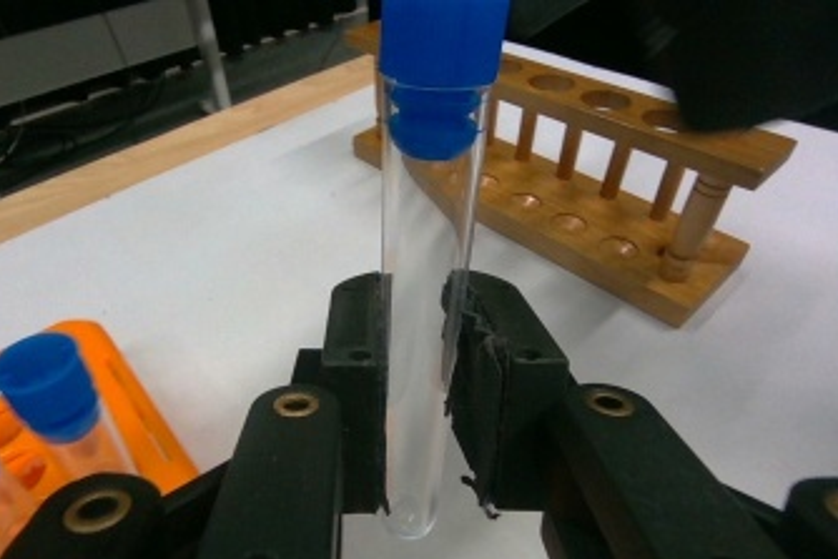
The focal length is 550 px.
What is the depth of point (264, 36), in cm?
226.4
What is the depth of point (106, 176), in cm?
42.7
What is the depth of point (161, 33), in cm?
160.3
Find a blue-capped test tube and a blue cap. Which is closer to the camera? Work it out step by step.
Blue-capped test tube: at (440, 43), depth ≈ 5.3 cm
Blue cap: at (38, 372), depth ≈ 10.3 cm
Compare the depths: 5.3 < 10.3
Closer: blue-capped test tube
